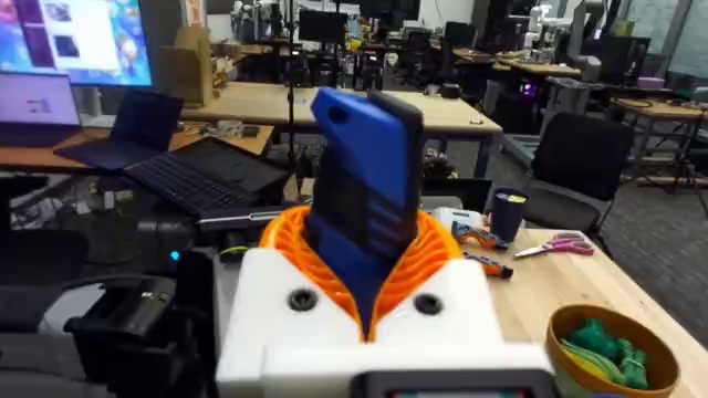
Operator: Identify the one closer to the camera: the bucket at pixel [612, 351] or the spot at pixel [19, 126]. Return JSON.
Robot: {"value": "bucket at pixel [612, 351]"}
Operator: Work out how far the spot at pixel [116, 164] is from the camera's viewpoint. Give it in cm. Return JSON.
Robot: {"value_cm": 137.6}
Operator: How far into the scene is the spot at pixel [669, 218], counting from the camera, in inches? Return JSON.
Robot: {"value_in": 109.8}
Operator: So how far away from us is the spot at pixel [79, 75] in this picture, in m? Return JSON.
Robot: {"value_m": 1.774}
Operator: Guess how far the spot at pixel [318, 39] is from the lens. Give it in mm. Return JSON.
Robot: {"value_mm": 3975}
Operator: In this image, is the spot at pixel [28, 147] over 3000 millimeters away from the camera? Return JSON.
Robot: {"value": false}
